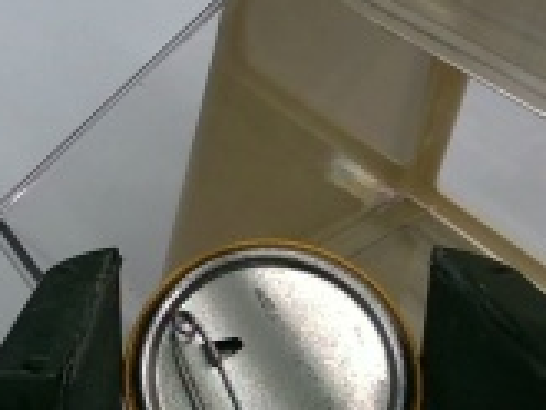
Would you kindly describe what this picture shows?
A close-up view from a gripper shows its two dark fingers on either side of a round, silver-backed pin badge, with a clear and brownish see-through container behind on a pale surface.

How far off is the spot at x=100, y=51 from whoever took this picture? Answer in a sentence.
From the viewpoint of this photo, the spot at x=100, y=51 is 37.8 centimetres away.

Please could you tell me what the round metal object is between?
The round metal object is between the two dark gripper fingers.

hey which is further back, the spot at x=41, y=114 or the spot at x=51, y=342
Answer in a sentence.
Of the two, the spot at x=41, y=114 and the spot at x=51, y=342, the farther is the spot at x=41, y=114.

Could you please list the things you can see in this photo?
I can see the metal back of a round pin badge, two dark gripper fingers, a clear plastic container and a pale grey surface.

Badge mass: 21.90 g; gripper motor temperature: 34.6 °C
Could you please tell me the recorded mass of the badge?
The recorded mass of the badge is 21.90 g.

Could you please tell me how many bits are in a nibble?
Four bits

I want to know how far the spot at x=494, y=322 is from the camera. Answer in a sentence.
Judging by eye, the spot at x=494, y=322 is 8.1 centimetres from the camera.

